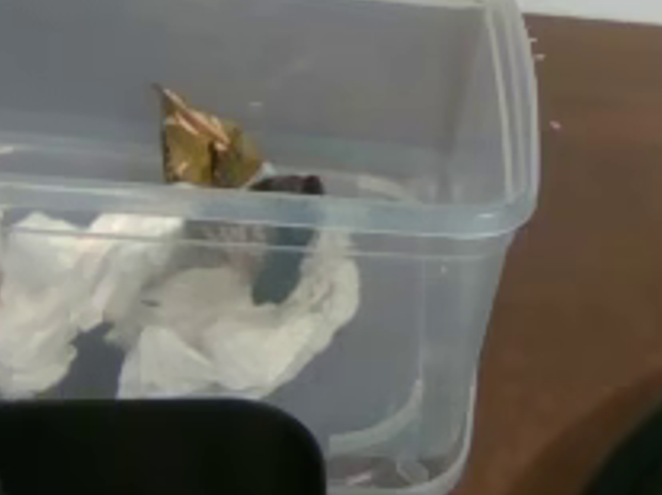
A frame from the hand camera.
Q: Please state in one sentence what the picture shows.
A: The picture shows a clear plastic container on a brown surface, holding crumpled white tissue-like material, a gold wrapper-like piece and a dark item.
Q: The wrapper at pixel 209,145 and the tissue at pixel 145,301: which of them is farther from the lens? Answer in a sentence.
A: The more distant is the wrapper.
Q: Taking 40 in as the threshold, is point 586,132 beyond it from the camera?
A: No.
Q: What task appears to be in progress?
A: Apparently collecting or sorting litter.
Q: Tell me the distance from the viewpoint to point 366,368. Tell me briefly.
A: Estimated at 11.4 in.
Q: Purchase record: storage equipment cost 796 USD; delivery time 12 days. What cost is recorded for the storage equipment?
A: The recorded cost is 796 USD.
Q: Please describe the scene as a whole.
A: A transparent, open plastic container stands on a brown surface and fills most of the view. Inside it are crumpled white tissue-like pieces, a shiny gold scrap and a dark item beside it. Dark shapes, probably parts of the gripper, intrude at the bottom of the slightly blurry image.
Q: From the wrapper at pixel 209,145, how far is point 190,199? Answer in a sentence.
A: It comes to 6.1 in.
